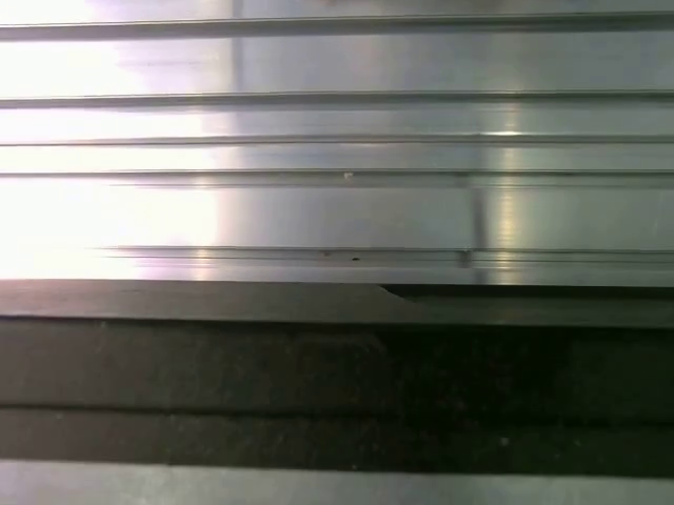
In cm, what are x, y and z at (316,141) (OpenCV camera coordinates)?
(-1.0, -5.5, 19.6)

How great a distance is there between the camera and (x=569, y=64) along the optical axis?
0.187 meters

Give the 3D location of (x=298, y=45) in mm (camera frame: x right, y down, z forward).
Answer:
(-18, -98, 190)

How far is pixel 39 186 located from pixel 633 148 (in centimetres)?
28.0

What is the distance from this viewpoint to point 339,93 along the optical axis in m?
0.193

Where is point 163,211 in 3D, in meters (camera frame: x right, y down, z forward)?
(-0.083, -0.022, 0.198)

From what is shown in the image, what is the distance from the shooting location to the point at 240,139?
19.6 cm

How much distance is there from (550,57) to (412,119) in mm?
67

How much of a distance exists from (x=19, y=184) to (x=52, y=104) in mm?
42

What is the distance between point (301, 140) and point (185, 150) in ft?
0.181

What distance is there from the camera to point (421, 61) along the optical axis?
190 millimetres

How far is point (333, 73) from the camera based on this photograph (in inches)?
7.54

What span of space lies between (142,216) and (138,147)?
0.033 meters

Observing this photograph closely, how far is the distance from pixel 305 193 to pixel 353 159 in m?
0.027

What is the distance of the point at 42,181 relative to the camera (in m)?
0.200

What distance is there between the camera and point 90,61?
194 mm

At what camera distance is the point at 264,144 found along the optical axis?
0.196 m

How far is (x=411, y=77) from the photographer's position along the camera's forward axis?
19.1 centimetres
